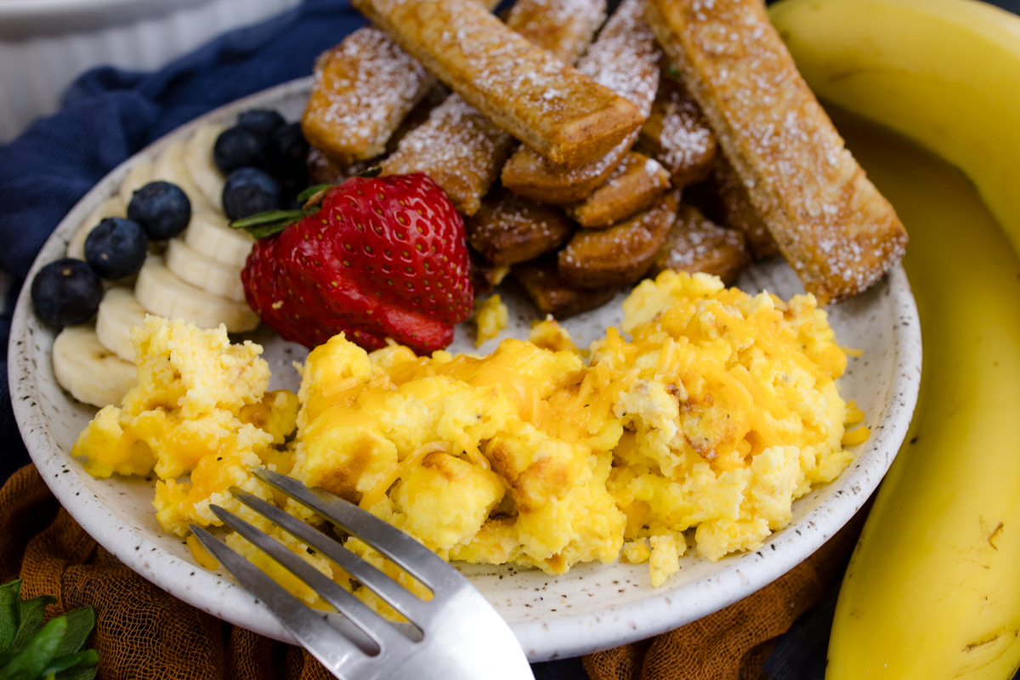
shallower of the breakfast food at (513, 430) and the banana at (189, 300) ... breakfast food
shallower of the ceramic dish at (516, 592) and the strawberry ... ceramic dish
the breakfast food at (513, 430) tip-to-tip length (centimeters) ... 15.2
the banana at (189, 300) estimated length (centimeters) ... 3.1
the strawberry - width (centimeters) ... 3.9
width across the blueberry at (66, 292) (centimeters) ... 1.6
